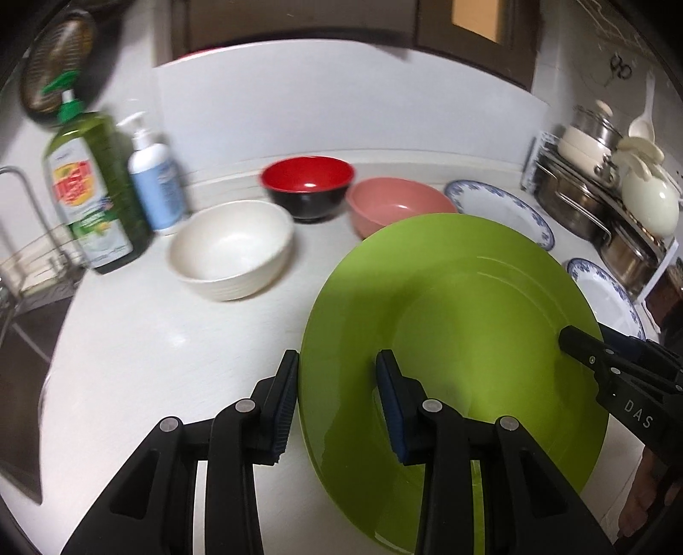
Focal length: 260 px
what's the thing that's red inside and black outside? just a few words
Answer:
a bowl
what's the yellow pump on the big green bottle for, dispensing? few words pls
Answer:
Dispensing, but the pump is green
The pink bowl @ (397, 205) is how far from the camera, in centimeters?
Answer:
32.6
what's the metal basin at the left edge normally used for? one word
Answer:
washing
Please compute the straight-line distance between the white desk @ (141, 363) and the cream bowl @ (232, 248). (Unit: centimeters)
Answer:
16.1
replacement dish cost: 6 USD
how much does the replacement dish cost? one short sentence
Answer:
The replacement dish costs 6 USD.
